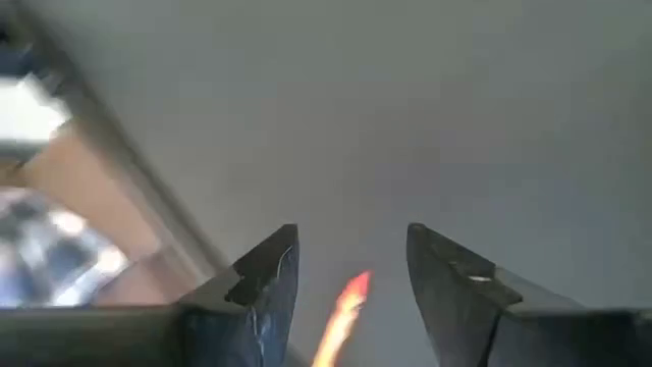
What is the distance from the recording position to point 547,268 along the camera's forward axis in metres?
0.17

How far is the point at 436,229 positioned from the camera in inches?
7.33

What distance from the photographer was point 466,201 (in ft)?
0.59

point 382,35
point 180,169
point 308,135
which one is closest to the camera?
point 382,35

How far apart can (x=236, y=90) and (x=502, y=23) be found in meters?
0.15

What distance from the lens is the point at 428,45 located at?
172 mm

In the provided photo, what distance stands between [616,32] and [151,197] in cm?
28.9

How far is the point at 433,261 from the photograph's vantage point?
3.15 inches

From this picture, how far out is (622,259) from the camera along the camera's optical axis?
6.39 inches

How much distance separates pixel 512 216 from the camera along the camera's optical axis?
0.569ft

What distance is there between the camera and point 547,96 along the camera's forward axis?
160mm

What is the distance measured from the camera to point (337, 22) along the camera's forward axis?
18.3 cm

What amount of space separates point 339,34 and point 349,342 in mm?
190

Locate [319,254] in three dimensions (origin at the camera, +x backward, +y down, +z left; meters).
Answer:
(-0.210, 0.046, 0.004)

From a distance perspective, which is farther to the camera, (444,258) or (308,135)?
(308,135)

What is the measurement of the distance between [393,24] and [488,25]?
0.05 m

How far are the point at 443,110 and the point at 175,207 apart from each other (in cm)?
19.1

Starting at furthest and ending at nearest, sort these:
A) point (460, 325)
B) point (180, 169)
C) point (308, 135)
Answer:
1. point (180, 169)
2. point (308, 135)
3. point (460, 325)

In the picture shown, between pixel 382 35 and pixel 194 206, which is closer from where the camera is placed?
pixel 382 35

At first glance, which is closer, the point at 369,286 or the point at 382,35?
the point at 382,35

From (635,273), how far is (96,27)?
1.173 feet

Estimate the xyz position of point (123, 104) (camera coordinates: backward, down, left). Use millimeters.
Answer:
(-236, -55, 145)

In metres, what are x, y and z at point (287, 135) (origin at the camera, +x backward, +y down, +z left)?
(-0.203, -0.028, 0.023)
